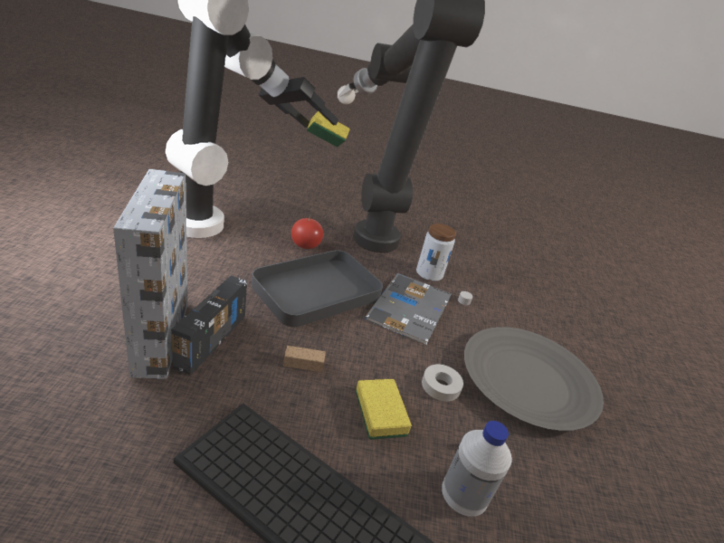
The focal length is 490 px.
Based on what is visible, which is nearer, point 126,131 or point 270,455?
point 270,455

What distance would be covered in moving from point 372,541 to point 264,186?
105.6 cm

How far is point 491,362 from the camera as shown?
3.130 feet

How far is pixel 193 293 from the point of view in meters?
0.971

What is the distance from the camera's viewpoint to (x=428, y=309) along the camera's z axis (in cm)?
105.6

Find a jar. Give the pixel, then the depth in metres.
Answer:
[436,252], 1.119 metres

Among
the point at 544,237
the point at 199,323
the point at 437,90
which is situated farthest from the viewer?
the point at 544,237

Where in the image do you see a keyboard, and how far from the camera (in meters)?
(286, 487), 0.647 meters

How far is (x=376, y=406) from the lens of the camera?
2.549 ft

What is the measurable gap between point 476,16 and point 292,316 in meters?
0.642

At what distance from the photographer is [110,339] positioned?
830 mm

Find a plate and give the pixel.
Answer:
(533,378)

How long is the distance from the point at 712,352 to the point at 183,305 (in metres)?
1.172

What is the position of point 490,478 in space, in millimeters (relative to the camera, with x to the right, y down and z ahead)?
(167, 267, 630)

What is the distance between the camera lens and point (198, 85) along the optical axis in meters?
0.985

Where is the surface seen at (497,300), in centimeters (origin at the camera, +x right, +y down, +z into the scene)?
(32.0, 6.7, 115.2)

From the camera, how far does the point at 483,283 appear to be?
1.203 m

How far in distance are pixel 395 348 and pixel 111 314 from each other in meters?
0.526

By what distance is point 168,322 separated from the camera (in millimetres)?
756

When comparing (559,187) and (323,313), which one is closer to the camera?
(323,313)
